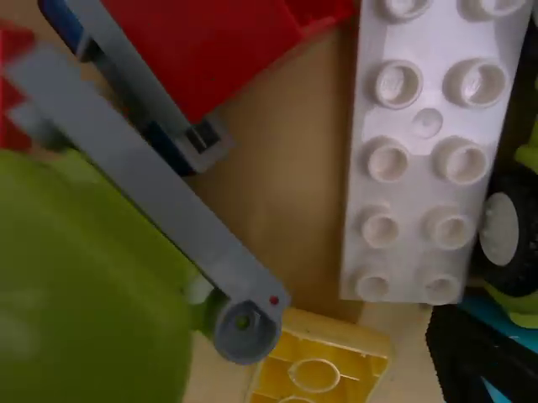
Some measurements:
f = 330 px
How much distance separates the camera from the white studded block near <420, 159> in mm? 76
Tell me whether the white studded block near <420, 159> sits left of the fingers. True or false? false
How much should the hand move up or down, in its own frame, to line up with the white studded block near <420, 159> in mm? up: 49
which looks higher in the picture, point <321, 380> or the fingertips the fingertips
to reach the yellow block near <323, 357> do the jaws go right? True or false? true
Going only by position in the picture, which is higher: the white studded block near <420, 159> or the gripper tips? the white studded block near <420, 159>
